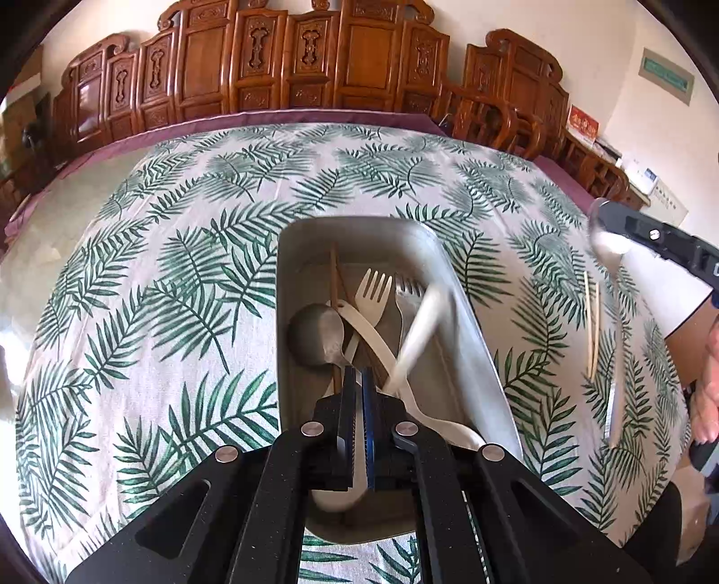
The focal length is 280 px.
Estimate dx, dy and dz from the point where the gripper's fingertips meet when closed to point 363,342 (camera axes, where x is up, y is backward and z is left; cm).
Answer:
(1.0, -5.8, -0.3)

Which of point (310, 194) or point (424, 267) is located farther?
point (310, 194)

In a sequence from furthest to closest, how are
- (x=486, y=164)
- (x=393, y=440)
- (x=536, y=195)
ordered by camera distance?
(x=486, y=164), (x=536, y=195), (x=393, y=440)

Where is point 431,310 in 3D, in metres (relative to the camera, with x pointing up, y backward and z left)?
(-0.003, -0.182, -0.049)

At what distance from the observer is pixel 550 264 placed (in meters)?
0.31

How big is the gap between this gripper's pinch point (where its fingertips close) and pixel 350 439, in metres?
0.05

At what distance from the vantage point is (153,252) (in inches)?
9.20

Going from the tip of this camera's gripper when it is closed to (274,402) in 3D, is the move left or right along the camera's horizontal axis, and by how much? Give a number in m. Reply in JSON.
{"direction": "left", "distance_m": 0.056}

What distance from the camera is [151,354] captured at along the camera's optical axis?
173mm

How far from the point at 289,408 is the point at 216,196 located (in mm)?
282

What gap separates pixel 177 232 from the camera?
0.25 m

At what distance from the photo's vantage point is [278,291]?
0.16m

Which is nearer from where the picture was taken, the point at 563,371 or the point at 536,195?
the point at 563,371

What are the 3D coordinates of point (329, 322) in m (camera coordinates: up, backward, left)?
(-0.011, -0.191, 0.021)

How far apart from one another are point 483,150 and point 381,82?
2.283 ft

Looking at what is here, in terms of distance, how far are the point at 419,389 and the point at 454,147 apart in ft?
1.78

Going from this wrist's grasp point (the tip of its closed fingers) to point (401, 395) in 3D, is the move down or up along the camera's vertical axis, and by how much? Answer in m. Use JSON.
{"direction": "down", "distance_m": 0.022}

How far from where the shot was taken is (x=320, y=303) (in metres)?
0.21

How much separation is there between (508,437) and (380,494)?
85 mm

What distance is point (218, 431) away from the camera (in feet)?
0.50

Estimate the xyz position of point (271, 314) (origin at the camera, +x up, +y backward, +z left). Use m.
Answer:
(-0.007, -0.212, 0.069)

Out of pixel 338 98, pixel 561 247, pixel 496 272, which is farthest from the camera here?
pixel 338 98

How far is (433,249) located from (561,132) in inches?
65.28

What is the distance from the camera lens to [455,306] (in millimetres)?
186

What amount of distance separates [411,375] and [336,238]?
0.12 m

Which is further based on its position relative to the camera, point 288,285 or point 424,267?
point 424,267

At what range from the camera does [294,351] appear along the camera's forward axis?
0.614ft
